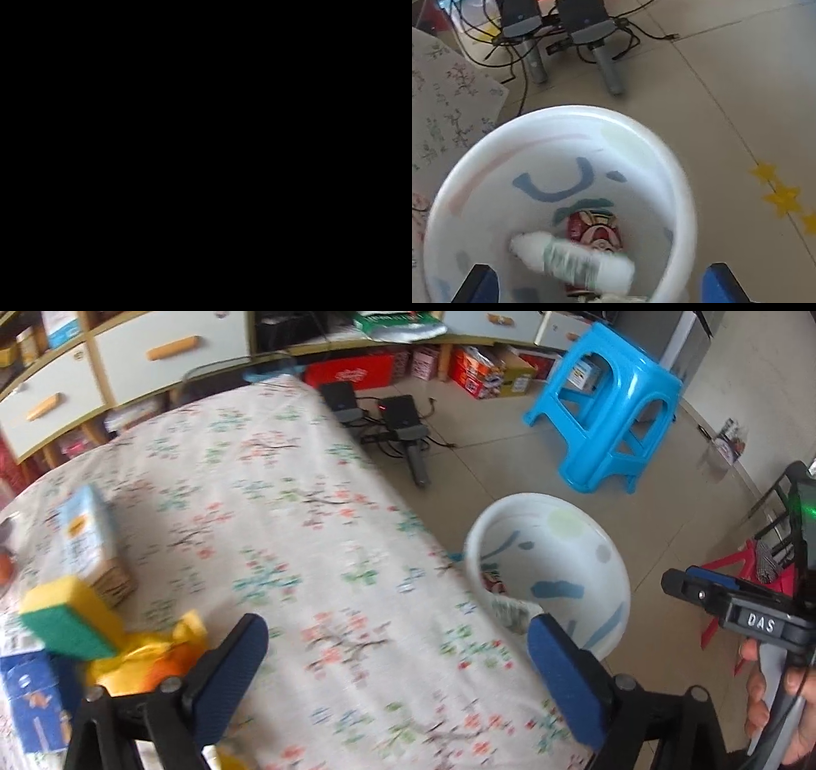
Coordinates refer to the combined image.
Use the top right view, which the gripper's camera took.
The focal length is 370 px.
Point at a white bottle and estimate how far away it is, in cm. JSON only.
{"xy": [575, 261], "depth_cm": 29.9}
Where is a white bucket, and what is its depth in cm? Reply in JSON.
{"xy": [677, 186], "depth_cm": 21.8}
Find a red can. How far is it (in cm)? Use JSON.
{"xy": [596, 228], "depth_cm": 36.9}
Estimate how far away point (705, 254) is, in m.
0.503
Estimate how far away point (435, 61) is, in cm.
43.0
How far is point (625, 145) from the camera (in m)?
0.270
